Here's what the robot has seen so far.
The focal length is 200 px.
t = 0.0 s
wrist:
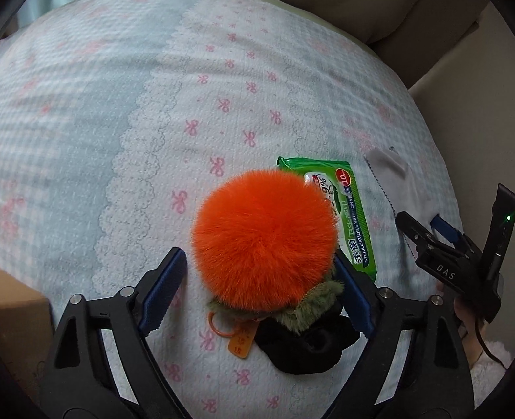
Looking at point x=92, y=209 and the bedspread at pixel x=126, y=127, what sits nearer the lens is point x=92, y=209.
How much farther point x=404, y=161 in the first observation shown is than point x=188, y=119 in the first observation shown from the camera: 72 millimeters.
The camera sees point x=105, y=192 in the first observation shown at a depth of 111 millimeters.
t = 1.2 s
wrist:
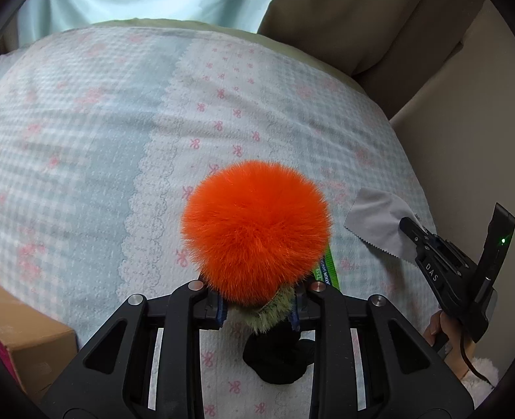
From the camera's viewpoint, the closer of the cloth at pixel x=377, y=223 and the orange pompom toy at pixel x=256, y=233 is the orange pompom toy.
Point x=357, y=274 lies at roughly 216 millimeters from the camera.
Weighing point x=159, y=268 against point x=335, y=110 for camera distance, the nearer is point x=159, y=268.
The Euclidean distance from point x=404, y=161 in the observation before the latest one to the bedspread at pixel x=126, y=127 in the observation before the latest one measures 317 millimeters.
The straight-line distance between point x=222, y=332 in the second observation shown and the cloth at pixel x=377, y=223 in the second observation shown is 222 millimeters.
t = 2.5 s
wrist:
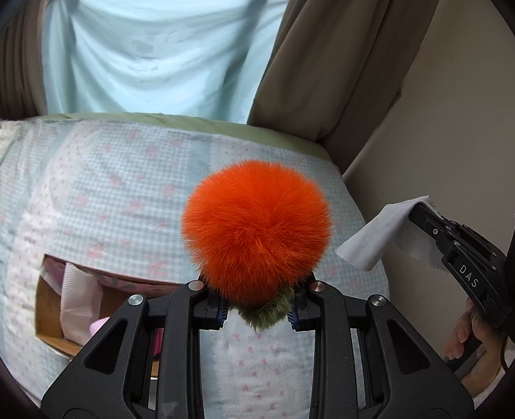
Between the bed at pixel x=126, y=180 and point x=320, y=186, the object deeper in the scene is point x=320, y=186.
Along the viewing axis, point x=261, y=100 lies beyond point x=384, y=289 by 239 millimeters.
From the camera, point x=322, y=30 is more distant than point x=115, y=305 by 173 millimeters.
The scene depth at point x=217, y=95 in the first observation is 159 millimeters.
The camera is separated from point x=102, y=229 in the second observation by 144 millimeters.
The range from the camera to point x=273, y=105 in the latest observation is 765 millimeters.
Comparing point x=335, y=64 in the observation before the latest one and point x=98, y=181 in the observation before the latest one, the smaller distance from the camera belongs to point x=98, y=181 in the observation before the latest one.
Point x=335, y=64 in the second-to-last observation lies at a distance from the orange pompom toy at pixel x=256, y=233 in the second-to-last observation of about 669 millimeters.
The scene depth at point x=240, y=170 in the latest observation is 89 millimeters.
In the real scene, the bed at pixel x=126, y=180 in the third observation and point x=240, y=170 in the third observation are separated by 538 millimeters, point to point.
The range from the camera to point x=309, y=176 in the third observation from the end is 148 millimeters.
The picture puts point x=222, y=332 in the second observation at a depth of 151 millimeters.
